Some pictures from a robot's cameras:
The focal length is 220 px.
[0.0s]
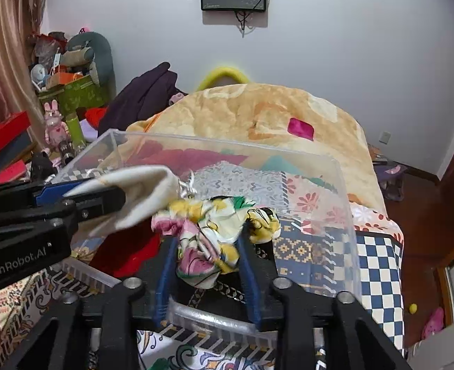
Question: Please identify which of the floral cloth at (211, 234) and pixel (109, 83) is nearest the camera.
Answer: Closer: the floral cloth at (211, 234)

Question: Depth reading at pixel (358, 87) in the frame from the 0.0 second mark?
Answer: About 1200 mm from the camera.

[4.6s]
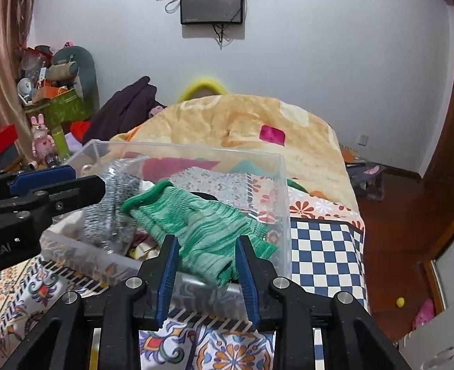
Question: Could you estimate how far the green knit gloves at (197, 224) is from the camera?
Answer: Depth: 139 mm.

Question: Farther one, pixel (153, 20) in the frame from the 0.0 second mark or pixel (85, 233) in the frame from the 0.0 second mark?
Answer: The more distant is pixel (153, 20) in the frame from the 0.0 second mark.

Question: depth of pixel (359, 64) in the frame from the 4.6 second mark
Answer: It's 1162 mm away.

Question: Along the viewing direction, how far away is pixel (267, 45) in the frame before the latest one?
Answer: It's about 1171 mm away.

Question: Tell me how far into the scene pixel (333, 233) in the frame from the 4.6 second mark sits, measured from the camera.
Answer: It's about 239 mm away.

